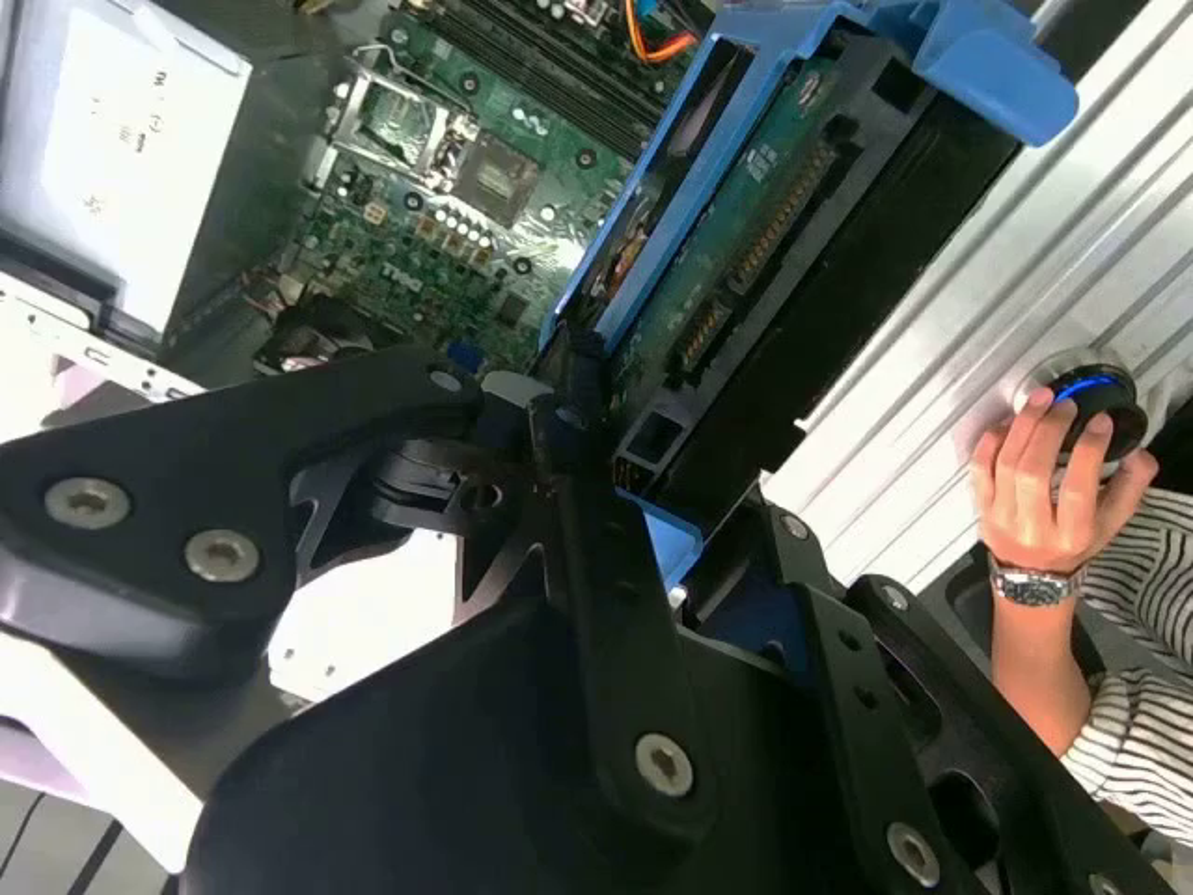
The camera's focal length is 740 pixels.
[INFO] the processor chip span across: 4 cm
